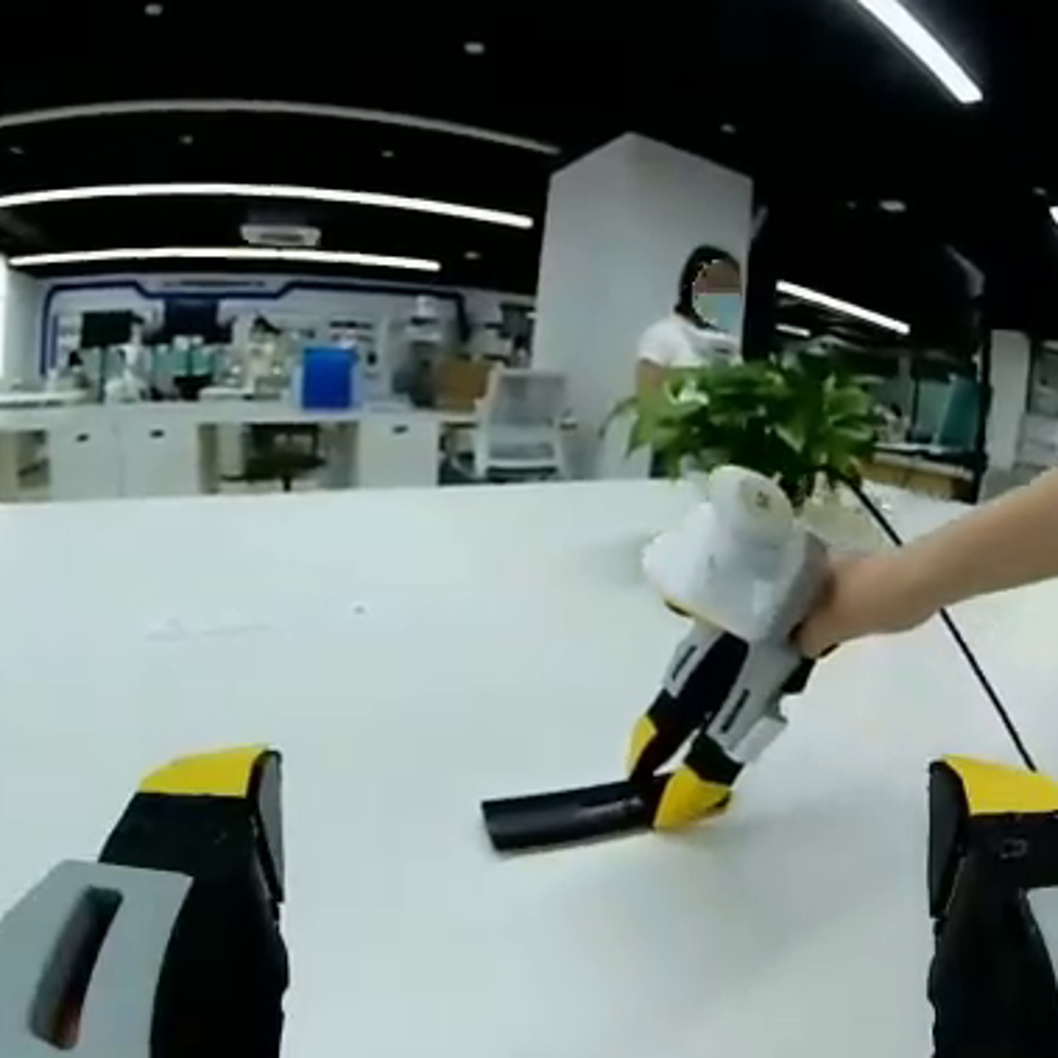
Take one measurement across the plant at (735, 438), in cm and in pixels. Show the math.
Physical size ≈ 31.5 cm
Edges: (653, 452), (879, 415)
Size in the image = √((879 − 653)² + (452 − 415)²) = 229 px
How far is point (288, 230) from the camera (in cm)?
438.7
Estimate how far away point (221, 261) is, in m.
4.249
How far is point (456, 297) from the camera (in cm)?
509.0
